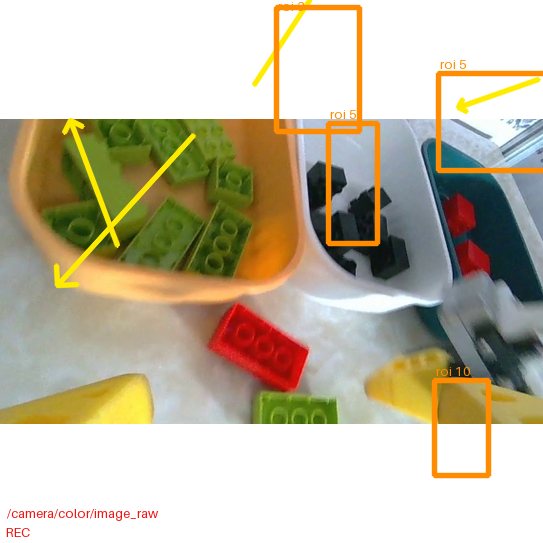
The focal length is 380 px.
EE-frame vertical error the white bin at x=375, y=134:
Up by 13 mm.
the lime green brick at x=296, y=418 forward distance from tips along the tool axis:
110 mm.
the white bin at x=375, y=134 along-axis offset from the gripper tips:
383 mm.
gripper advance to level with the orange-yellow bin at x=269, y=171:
228 mm.
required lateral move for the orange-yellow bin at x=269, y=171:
Left.
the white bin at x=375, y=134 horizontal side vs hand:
Right.
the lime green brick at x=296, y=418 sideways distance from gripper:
Right by 1 mm.
